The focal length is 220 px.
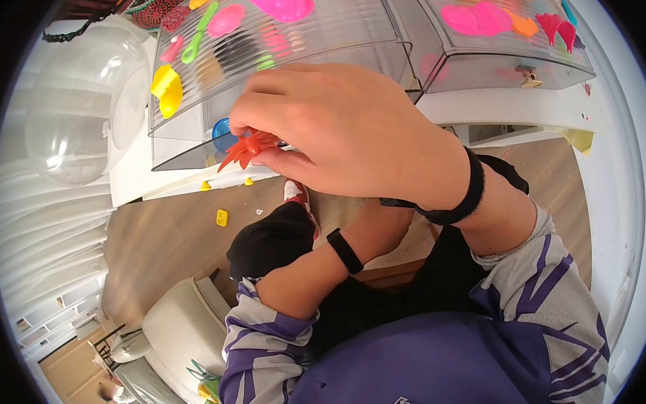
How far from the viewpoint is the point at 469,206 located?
0.15 metres

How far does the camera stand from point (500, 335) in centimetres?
16.8

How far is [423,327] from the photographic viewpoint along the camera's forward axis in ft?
0.94

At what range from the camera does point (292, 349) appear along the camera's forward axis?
1.035 feet

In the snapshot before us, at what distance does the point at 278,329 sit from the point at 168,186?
533mm

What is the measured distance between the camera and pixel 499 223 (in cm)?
17.0

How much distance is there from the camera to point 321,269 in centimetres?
31.4

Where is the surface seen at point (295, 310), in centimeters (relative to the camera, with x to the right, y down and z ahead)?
(-4.5, 17.1, 32.1)

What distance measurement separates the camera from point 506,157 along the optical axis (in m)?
0.81

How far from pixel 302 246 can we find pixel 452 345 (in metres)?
0.45

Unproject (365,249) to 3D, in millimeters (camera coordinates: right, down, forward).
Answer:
(64, 70, 321)

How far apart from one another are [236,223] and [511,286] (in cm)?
116.6

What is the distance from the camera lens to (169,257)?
127.0 cm

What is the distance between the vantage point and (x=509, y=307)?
169mm

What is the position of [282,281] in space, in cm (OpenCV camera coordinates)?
(-6.4, 12.4, 32.6)
